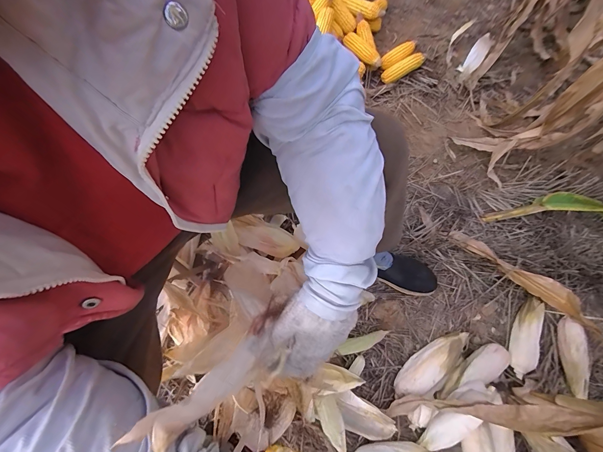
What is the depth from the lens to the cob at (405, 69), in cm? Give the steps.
Edge pixels: (381, 80), (424, 55)
Physical span parallel to the image plane ~ 18.3 cm
Apparent span = sqrt((424 - 381)**2 + (80 - 55)**2) = 50 px
Focal length ~ 290 px
Depth = focal length * physical span / apparent span = 290 * 18.3 / 50 = 106.1 cm
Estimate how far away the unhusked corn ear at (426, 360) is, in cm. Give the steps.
Edge pixels: (395, 393), (468, 334)
Physical span parallel to the image plane ~ 23.2 cm
Apparent span = sqrt((468 - 395)**2 + (393 - 334)**2) = 94 px
Depth = focal length * physical span / apparent span = 290 * 23.2 / 94 = 71.6 cm
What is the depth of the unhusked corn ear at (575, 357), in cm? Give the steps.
Edge pixels: (569, 317), (578, 397)
Physical span parallel to the image plane ~ 19.9 cm
Apparent span = sqrt((578 - 569)**2 + (397 - 317)**2) = 81 px
Depth = focal length * physical span / apparent span = 290 * 19.9 / 81 = 71.2 cm
